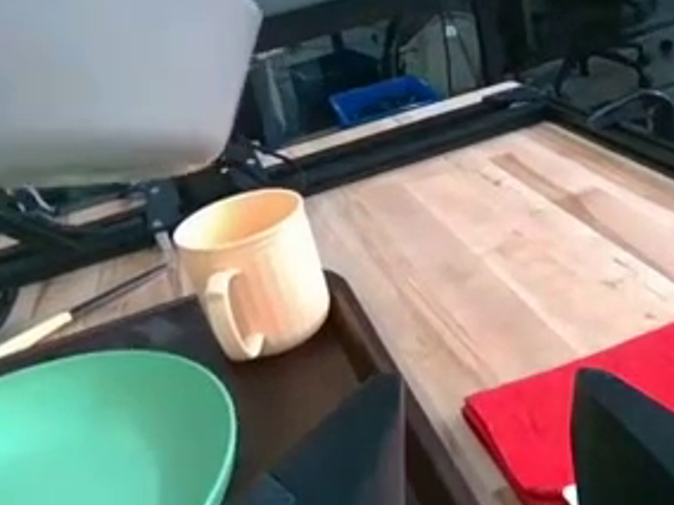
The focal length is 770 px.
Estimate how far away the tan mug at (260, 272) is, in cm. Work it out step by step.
True span ~ 8.6 cm
Endpoints: (188, 293), (318, 256)
Span in pixels = sqrt((318 - 188)**2 + (293 - 256)**2) = 135 px
Depth = focal length * true span / span in pixels = 770 * 8.6 / 135 = 49.1 cm
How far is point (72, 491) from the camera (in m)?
0.43
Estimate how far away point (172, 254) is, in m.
0.71
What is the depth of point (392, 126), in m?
0.88
